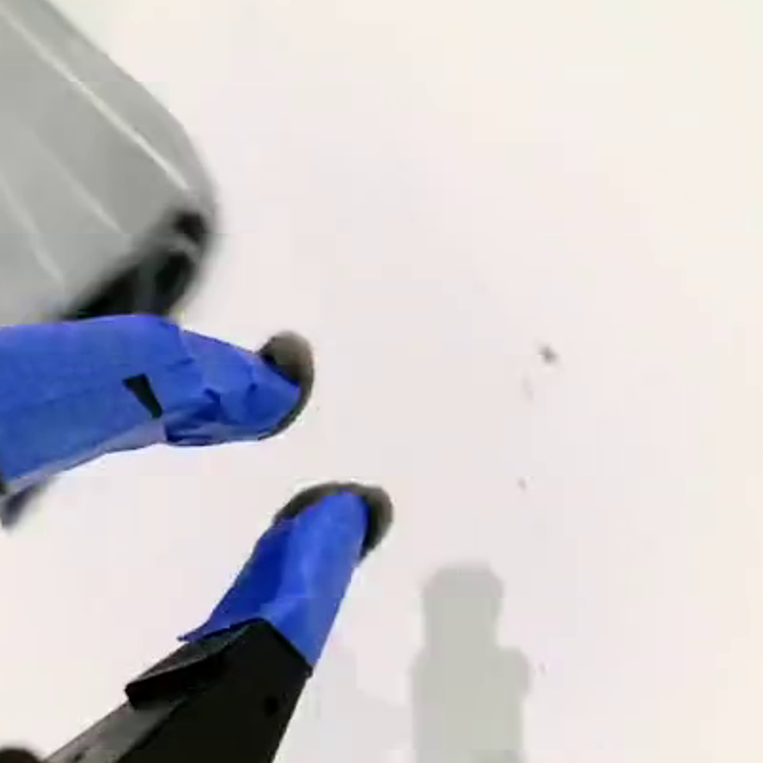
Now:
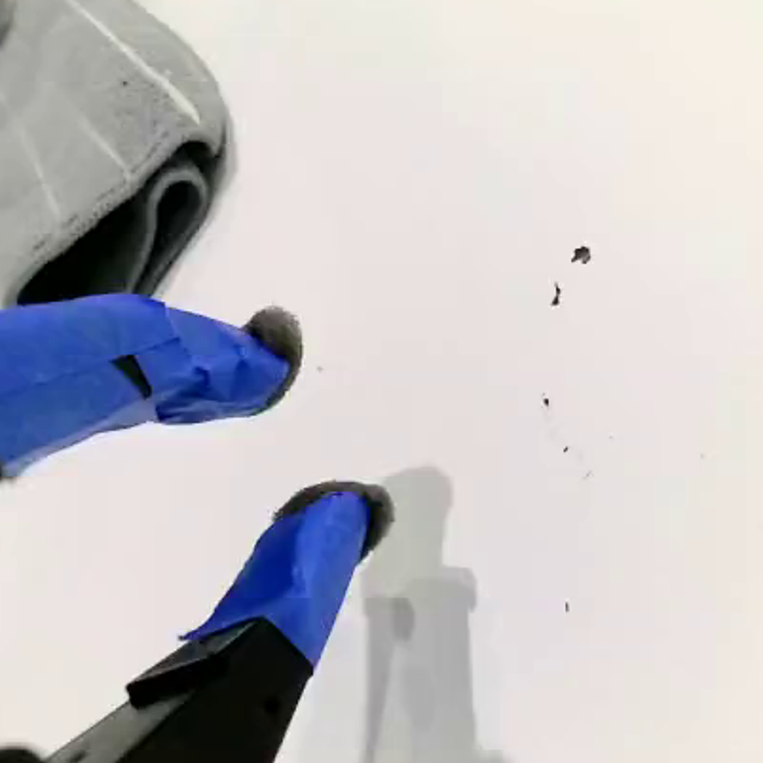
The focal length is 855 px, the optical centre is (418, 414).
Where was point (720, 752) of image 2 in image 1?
[629, 674]
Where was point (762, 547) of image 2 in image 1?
[663, 510]
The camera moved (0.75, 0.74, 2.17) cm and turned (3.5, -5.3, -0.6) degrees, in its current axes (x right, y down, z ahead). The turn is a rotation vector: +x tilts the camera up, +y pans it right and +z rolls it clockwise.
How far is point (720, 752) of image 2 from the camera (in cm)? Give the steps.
Same point in image 1: (629, 674)
Lens distortion: small
With the camera's turn undone = (629, 674) rotated by (-3.5, 5.3, 0.6) degrees = (717, 743)
Shift in y = 743 - 752 = -9 px, too small to triangulate
Depth: about 11.5 cm
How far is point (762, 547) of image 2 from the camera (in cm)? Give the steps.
Same point in image 1: (663, 510)
Lens distortion: small
With the camera's turn undone = (663, 510) rotated by (-3.5, 5.3, 0.6) degrees = (753, 570)
Shift in y = 570 - 547 = 23 px
Pixels from centre = 570 - 414 = 156 px
Depth = (focal length * move down - pixels from centre * move ahead) / shift = (855 * 0.74 - 156 * 2.17) / 23 = (632.7 - 338.52) / 23 = 294.18 / 23 = 12.8 cm
